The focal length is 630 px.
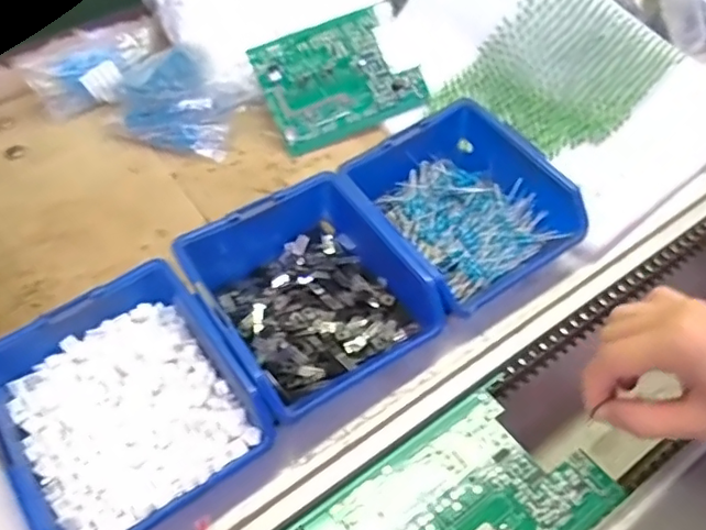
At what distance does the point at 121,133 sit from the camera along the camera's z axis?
519 millimetres

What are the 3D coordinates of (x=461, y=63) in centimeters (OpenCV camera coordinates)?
(9.5, -17.7, 54.7)

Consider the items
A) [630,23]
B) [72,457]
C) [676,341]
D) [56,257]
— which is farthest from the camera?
[630,23]

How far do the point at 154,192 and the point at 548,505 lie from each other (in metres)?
0.356

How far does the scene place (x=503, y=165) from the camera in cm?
43.7

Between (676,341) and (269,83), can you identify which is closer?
(676,341)

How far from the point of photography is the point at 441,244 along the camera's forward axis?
0.421 metres

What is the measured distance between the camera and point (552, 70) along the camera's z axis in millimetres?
525

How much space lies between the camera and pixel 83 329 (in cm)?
36.4

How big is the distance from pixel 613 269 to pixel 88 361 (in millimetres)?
339

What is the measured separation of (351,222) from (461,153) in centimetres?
11.0

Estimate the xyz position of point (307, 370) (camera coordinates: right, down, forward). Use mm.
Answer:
(-27, 62, 373)

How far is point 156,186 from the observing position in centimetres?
49.5

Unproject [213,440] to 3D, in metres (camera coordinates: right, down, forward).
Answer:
(-0.075, 0.095, 0.341)

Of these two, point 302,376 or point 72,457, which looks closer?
point 72,457

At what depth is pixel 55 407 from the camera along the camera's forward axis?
1.116 ft

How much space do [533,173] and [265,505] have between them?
0.267 meters

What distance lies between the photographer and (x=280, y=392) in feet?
1.184

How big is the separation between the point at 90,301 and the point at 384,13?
374 millimetres

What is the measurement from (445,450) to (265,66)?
13.11 inches

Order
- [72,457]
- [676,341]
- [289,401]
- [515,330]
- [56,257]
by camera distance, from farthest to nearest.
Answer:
[56,257] → [515,330] → [289,401] → [72,457] → [676,341]

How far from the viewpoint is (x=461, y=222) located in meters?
0.427

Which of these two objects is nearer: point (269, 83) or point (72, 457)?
point (72, 457)
